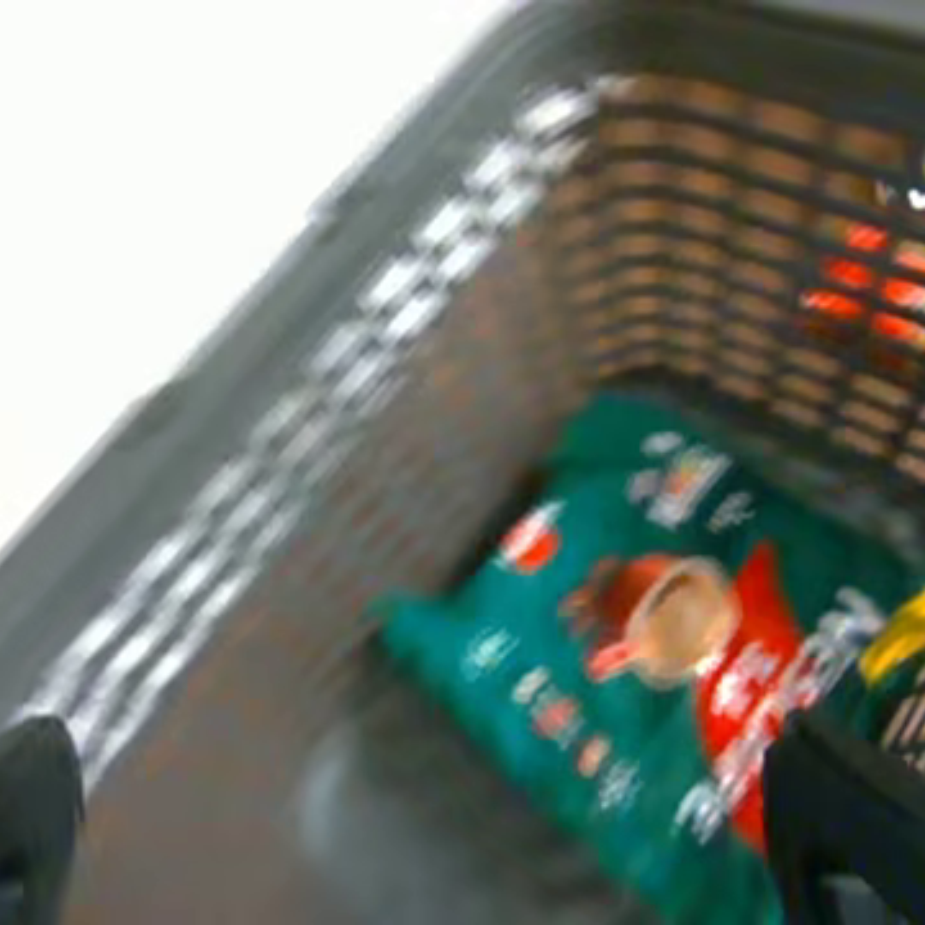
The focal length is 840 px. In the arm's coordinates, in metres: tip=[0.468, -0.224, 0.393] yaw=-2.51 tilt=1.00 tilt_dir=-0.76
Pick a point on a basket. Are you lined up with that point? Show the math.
Basket: at (859, 219)
Where the gripper would land if it went straight down: (628, 890)
Gap right in the image ~ 0.131 m
Gap up in the image ~ 0.246 m
Image right, in the arm's axes = (cos(yaw), sin(yaw)) = (cos(-2.51), sin(-2.51)) = (-0.807, -0.590)
Image up, in the arm's axes = (-sin(yaw), cos(yaw)) = (0.590, -0.807)
Move = gap right * image right + gap up * image up = 0.131 * (-0.807, -0.590) + 0.246 * (0.590, -0.807) = (0.039, -0.276) m
Target = tip + move = (0.468, -0.224) + (0.039, -0.276) = (0.507, -0.500) m
Length of the move = sqrt(0.039**2 + (-0.276)**2) = 0.279 m
Lined up (within 0.02 m)? 0.279 >= 0.02, so no
